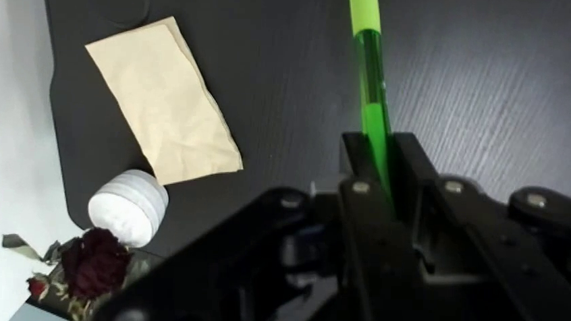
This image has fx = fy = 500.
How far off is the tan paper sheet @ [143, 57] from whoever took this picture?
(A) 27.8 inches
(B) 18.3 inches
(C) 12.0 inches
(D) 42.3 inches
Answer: B
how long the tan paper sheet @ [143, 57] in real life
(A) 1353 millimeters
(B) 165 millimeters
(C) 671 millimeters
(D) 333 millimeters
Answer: B
